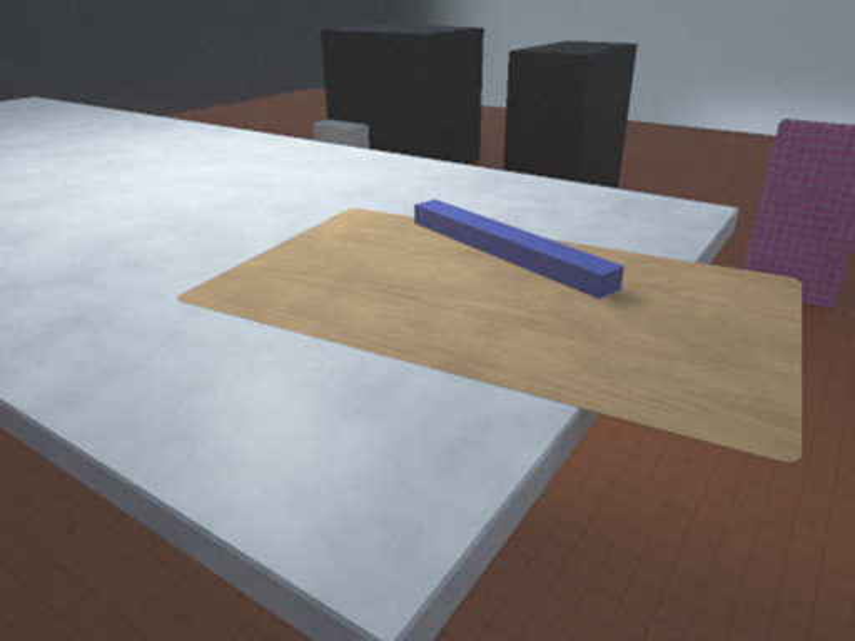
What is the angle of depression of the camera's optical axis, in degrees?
Around 28 degrees

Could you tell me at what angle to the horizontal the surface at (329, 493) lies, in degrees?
Around 0 degrees

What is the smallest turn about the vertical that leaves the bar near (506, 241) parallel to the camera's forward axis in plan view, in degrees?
Around 39 degrees

